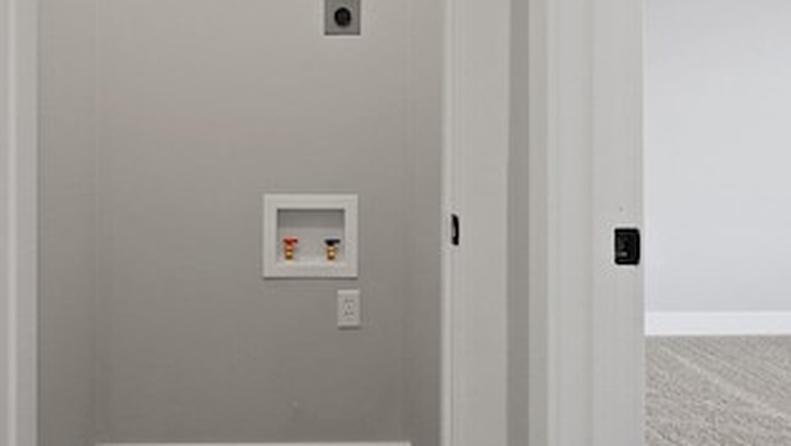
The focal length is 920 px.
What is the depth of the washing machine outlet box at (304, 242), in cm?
294.3
